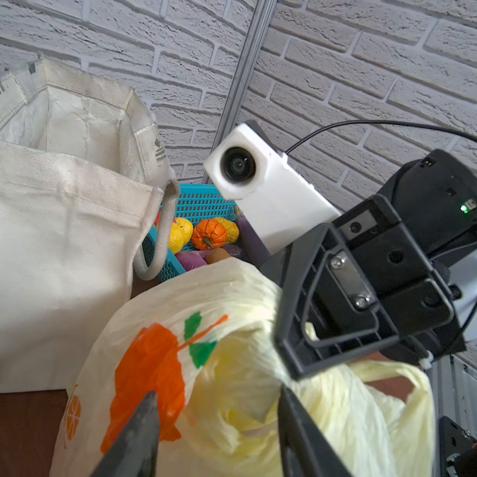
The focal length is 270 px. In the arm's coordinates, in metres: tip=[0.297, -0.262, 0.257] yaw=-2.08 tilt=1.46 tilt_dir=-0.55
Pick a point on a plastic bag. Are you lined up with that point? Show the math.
Plastic bag: pixel (185, 343)
Going straight down, the gripper lands: below the picture
Gap right in the picture ≈ -0.015 m
Gap up in the picture ≈ 0.016 m
Picture right, in the arm's axes = (cos(yaw), sin(yaw)) = (cos(-2.08), sin(-2.08)) = (-0.487, -0.873)
Picture up, in the arm's axes = (-sin(yaw), cos(yaw)) = (0.873, -0.487)
Move = gap right × picture right + gap up × picture up = -0.015 × (-0.487, -0.873) + 0.016 × (0.873, -0.487) = (0.021, 0.005) m
Target = tip + move = (0.297, -0.262) + (0.021, 0.005) = (0.318, -0.257) m
Length of the move = √(0.021² + 0.005²) = 0.022 m
Lined up (within 0.02 m)? 0.022 ≥ 0.02, so no
